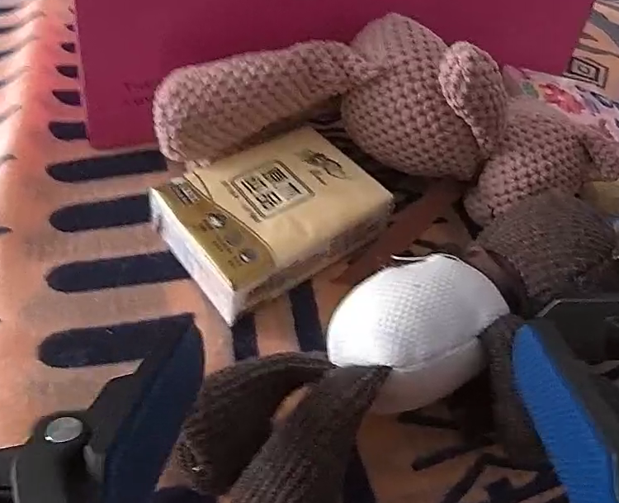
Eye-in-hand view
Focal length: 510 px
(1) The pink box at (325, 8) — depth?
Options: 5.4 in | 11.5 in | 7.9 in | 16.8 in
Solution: 7.9 in
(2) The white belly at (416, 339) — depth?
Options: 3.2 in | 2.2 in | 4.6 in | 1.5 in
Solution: 4.6 in
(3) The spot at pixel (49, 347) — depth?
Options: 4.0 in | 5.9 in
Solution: 5.9 in
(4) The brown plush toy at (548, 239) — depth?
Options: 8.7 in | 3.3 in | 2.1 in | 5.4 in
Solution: 5.4 in
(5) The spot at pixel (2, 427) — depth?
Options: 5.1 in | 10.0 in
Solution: 5.1 in
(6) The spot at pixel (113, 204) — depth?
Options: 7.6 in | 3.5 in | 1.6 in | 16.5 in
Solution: 7.6 in
